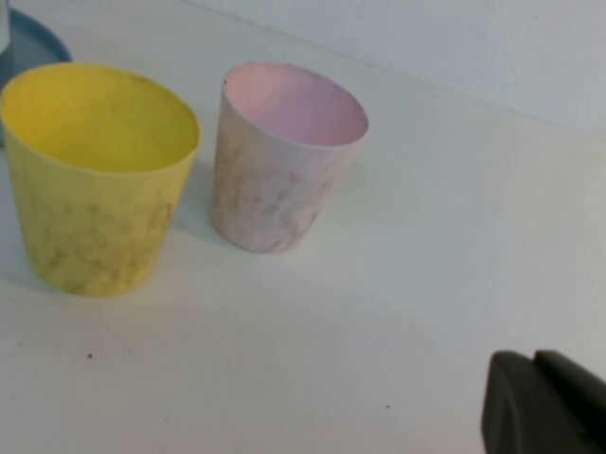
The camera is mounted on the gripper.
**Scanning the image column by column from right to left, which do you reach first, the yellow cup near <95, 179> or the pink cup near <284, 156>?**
the pink cup

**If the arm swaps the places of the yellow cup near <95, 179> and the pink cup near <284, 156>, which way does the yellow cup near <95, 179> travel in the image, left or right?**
right

